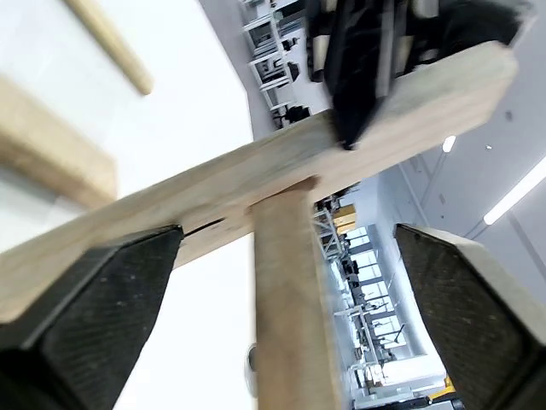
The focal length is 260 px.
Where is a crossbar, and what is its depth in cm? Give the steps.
Pixel: (286, 281)
Edge pixels: (255, 300), (325, 294)
Apparent size = sqrt((325 - 255)^2 + (300 - 294)^2) = 70 px
Physical size ≈ 2.6 cm
Depth = focal length * physical size / apparent size = 260 * 2.6 / 70 = 9.7 cm
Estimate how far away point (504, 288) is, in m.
0.055
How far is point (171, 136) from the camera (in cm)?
31.8
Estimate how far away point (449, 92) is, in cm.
9.9
